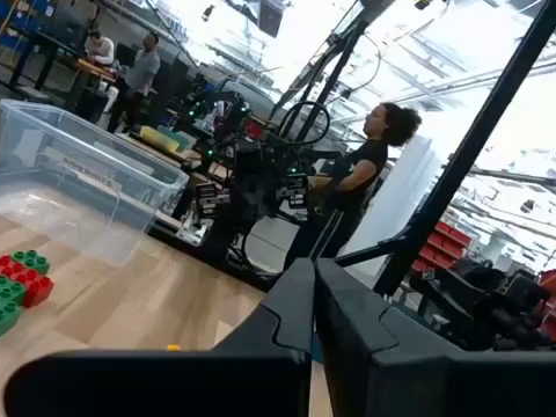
Find the real distance, not the image one, between the spot at pixel (504, 44) and the spot at pixel (17, 178). Report lengths in metres. Return JSON. -> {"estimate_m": 4.19}
From the camera's point of view, is the spot at pixel (148, 22) or the spot at pixel (68, 203) farther away? Return JSON. -> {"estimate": "spot at pixel (148, 22)"}
What is the true 3D distance from the spot at pixel (510, 228) to the spot at pixel (116, 139), in metres? Return JSON. -> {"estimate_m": 5.27}
Which object has the greater depth, the spot at pixel (116, 139) or the spot at pixel (510, 228)? Return JSON. -> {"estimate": "spot at pixel (510, 228)"}
Can you tell how far the spot at pixel (46, 26) is from the camera, in metres? Return JSON. -> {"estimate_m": 4.20}
Which lies at a shorter distance from the camera: the spot at pixel (504, 44) or the spot at pixel (17, 178)? Return JSON. -> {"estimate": "spot at pixel (17, 178)"}
